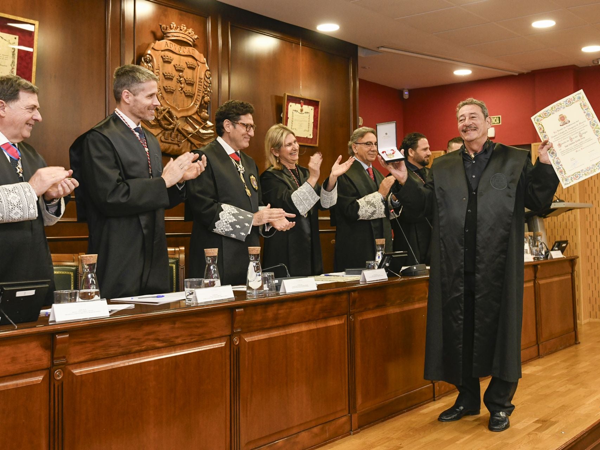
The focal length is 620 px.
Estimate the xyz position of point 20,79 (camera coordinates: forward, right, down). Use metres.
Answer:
(2.45, -1.11, -0.58)

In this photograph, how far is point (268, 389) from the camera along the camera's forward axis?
2.48 m

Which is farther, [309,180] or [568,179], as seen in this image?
[309,180]

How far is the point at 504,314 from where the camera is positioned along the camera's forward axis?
2930mm

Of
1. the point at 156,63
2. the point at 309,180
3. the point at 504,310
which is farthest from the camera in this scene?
the point at 156,63

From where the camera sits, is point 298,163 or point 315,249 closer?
point 315,249

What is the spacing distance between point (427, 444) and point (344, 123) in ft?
12.8

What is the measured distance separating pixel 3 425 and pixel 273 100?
4.09 meters

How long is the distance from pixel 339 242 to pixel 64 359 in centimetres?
248

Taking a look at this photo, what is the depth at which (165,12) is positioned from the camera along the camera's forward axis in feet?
14.8

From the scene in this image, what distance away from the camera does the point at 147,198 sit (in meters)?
2.60

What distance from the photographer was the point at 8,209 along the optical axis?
216 centimetres

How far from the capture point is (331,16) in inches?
207

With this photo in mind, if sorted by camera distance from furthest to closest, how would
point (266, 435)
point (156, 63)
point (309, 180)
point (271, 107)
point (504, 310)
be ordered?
point (271, 107) > point (156, 63) > point (309, 180) > point (504, 310) > point (266, 435)

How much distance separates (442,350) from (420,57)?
4350mm

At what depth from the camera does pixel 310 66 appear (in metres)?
5.75

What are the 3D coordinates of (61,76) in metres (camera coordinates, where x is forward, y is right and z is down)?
(3.95, -1.53, -0.96)

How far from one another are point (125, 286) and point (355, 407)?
1.21 metres

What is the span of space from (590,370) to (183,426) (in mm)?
3299

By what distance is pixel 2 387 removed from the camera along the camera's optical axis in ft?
5.55

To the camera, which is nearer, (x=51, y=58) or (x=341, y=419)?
(x=341, y=419)

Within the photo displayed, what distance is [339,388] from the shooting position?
2852 millimetres

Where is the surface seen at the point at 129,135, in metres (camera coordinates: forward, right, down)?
(2.74, -0.76, -0.40)
